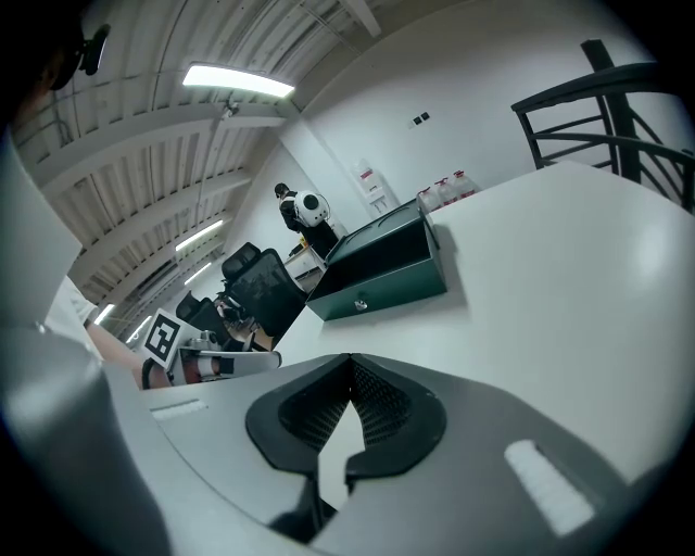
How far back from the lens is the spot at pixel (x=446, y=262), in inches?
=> Roughly 9.5 inches.
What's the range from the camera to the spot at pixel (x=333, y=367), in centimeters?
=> Roughly 8.4 centimeters.
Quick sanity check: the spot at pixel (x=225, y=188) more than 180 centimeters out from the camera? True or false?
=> True.
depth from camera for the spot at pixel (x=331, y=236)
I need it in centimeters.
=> Roughly 211.0 centimeters.
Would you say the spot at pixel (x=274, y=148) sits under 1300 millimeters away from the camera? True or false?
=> False.
